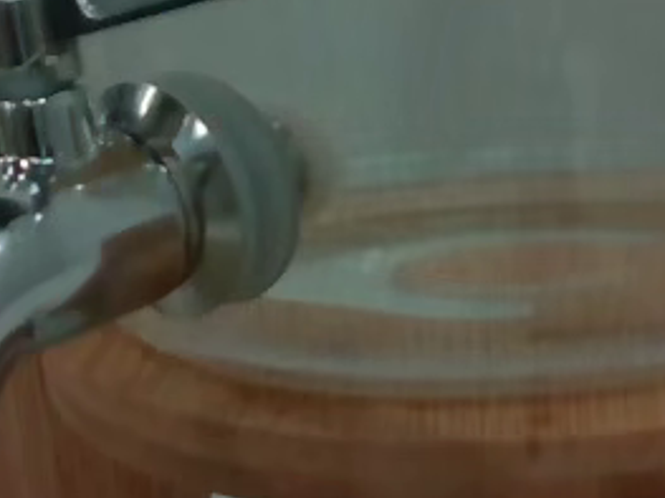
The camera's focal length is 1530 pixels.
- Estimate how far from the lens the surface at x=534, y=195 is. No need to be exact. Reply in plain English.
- The depth is 20 centimetres.
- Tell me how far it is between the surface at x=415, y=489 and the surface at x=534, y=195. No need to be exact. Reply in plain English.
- Roughly 4 centimetres.
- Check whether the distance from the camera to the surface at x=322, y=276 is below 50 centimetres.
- Yes.
